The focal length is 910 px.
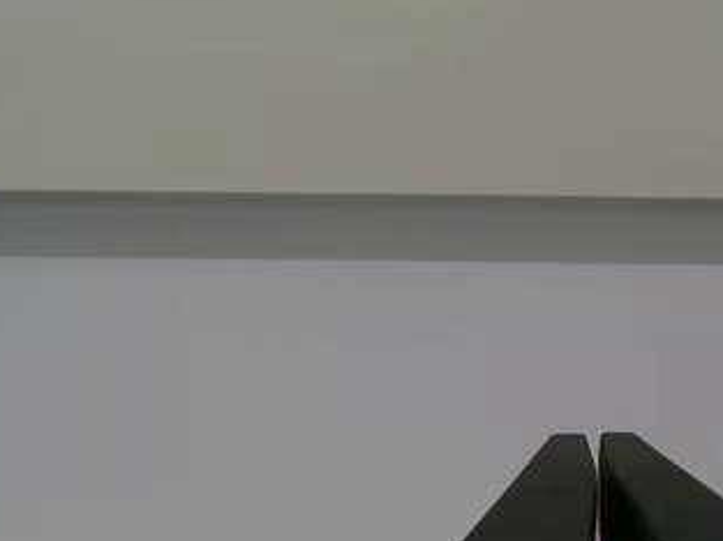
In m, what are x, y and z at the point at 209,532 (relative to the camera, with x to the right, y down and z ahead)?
(-0.099, 0.173, 0.611)

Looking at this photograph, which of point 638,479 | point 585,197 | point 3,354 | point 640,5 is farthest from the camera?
point 3,354

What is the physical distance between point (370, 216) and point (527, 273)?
9.7 cm

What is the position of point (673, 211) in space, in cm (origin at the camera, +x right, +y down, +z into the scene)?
(17.9, -3.4, 50.5)

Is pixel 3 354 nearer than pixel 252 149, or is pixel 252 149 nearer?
pixel 252 149

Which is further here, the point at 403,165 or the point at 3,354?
the point at 3,354

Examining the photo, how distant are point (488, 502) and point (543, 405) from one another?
7.8cm

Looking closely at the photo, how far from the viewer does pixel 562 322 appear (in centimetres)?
53.5

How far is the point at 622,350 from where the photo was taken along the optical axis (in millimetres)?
534

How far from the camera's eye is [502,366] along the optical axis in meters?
0.55

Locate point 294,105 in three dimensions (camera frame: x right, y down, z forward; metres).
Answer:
(-0.032, -0.083, 0.474)

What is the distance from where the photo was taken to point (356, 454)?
1.904 feet

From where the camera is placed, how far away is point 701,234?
507 millimetres

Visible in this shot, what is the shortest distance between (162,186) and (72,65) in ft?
0.23

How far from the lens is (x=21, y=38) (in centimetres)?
48.5

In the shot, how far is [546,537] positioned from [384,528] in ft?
1.77

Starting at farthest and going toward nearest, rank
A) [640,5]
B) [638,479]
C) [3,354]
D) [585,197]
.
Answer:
[3,354], [585,197], [640,5], [638,479]

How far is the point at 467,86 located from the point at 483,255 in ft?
0.36

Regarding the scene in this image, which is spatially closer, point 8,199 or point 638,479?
point 638,479

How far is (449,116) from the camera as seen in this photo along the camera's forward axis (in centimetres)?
46.4

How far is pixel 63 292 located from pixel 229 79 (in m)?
0.18

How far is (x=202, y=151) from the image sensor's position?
489 millimetres

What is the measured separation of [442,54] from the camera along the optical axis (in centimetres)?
45.6
